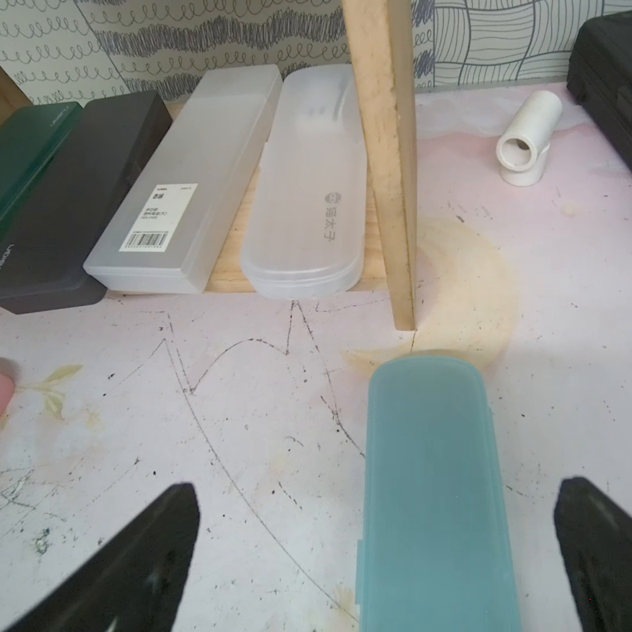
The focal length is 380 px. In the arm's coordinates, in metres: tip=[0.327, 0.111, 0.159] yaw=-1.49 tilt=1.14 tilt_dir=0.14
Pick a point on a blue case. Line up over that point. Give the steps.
Blue case: at (433, 562)
Where the gripper would land: (405, 557)
Gap right in the picture ≈ 0.014 m
Gap up in the picture ≈ -0.002 m
Picture right, in the arm's axes = (cos(yaw), sin(yaw)) = (cos(-1.49), sin(-1.49)) = (0.081, -0.997)
Picture up, in the arm's axes = (-sin(yaw), cos(yaw)) = (0.997, 0.081)
Move = gap right · picture right + gap up · picture up = 0.014 · (0.081, -0.997) + (-0.002) · (0.997, 0.081) = (-0.001, -0.014) m
Goal = tip + move = (0.327, 0.111) + (-0.001, -0.014) = (0.326, 0.097) m
Distance to move = √((-0.001)² + (-0.014)²) = 0.014 m
Lined up before moving (within 0.02 m)? 0.014 < 0.02, so yes
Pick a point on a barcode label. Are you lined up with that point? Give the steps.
Barcode label: at (167, 204)
Where the gripper would land: (405, 557)
Gap right in the picture ≈ -0.144 m
Gap up in the picture ≈ 0.173 m
Picture right, in the arm's axes = (cos(yaw), sin(yaw)) = (cos(-1.49), sin(-1.49)) = (0.081, -0.997)
Picture up, in the arm's axes = (-sin(yaw), cos(yaw)) = (0.997, 0.081)
Move = gap right · picture right + gap up · picture up = -0.144 · (0.081, -0.997) + 0.173 · (0.997, 0.081) = (0.161, 0.158) m
Goal = tip + move = (0.327, 0.111) + (0.161, 0.158) = (0.488, 0.269) m
Distance to move = √(0.161² + 0.158²) = 0.226 m
Lined up (within 0.02 m)? 0.226 ≥ 0.02, so no
